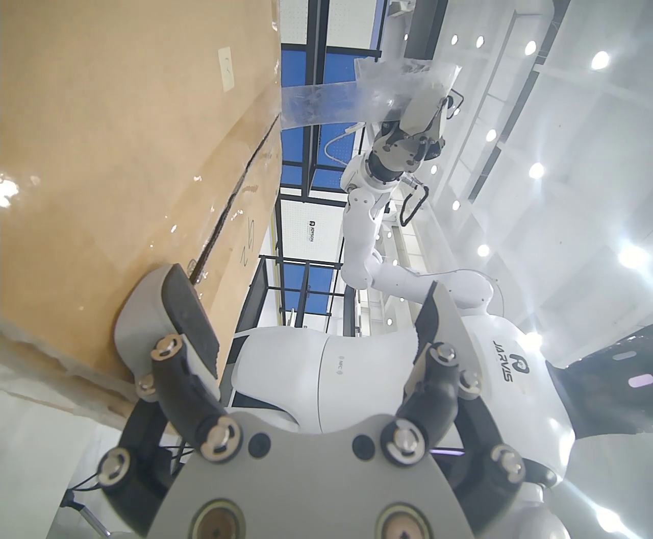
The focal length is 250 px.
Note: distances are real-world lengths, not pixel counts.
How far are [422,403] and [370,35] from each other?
3017mm

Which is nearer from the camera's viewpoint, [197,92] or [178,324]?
[178,324]

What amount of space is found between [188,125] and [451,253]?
6.039 metres

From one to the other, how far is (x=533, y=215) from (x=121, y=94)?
5.532m

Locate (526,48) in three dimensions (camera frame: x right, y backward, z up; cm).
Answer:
(359.5, -361.4, 378.4)

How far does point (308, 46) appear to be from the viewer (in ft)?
2.161

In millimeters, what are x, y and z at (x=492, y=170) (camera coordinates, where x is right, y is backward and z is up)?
(3526, -4601, 2023)

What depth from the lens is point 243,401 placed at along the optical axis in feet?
1.691

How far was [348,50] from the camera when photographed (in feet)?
7.161

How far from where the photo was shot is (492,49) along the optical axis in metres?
4.096

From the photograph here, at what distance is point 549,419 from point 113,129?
572mm

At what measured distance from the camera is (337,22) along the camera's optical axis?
204.9cm

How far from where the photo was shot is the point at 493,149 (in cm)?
454.5

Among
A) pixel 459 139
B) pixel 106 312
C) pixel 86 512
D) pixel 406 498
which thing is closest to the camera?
pixel 406 498

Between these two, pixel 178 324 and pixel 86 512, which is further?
pixel 86 512

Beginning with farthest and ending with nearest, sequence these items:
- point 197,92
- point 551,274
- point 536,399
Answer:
point 551,274 > point 536,399 > point 197,92

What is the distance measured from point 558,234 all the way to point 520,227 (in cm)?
64.4

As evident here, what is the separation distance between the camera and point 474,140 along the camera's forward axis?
4854 mm

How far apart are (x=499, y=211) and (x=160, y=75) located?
5877mm

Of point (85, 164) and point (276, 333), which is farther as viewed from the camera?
point (276, 333)

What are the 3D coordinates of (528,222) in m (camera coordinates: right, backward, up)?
(3.738, -4.041, 0.891)

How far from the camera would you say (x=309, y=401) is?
1.518ft

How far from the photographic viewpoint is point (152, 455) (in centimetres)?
6.8
